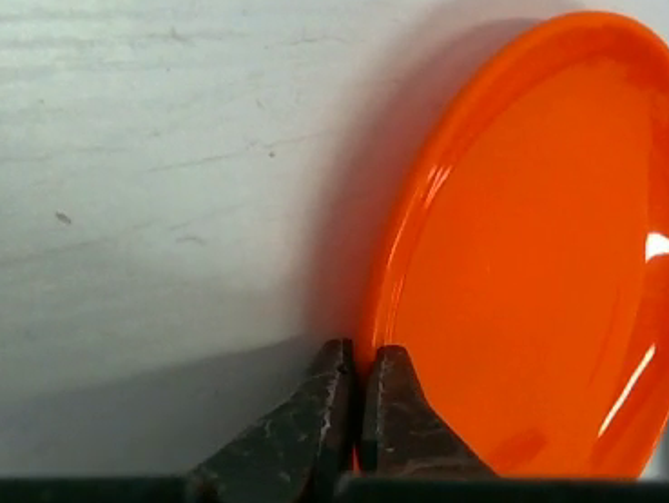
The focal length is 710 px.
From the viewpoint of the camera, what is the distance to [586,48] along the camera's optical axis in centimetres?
16.6

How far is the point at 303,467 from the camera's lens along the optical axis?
8.4cm

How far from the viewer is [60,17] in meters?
0.105

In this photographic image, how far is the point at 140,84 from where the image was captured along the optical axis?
11.4 centimetres

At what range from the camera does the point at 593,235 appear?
19.4cm

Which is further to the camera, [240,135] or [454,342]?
[454,342]

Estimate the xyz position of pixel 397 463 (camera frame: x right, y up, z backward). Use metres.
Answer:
(0.008, -0.025, -0.083)

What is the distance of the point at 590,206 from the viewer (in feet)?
0.623

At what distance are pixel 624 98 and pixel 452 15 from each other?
59mm

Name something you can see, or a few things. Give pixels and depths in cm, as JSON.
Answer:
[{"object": "red plate", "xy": [552, 240], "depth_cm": 18.3}]

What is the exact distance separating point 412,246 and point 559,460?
9.8 cm

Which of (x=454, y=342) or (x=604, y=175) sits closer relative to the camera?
(x=454, y=342)

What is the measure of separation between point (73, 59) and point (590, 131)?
0.127 m

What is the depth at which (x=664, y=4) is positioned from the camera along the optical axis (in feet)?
0.705

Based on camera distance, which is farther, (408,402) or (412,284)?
(412,284)

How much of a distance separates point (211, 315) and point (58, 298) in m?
0.027

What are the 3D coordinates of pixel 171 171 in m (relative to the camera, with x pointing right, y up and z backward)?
(-0.026, 0.013, -0.120)

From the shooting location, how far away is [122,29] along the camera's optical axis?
11.1 cm
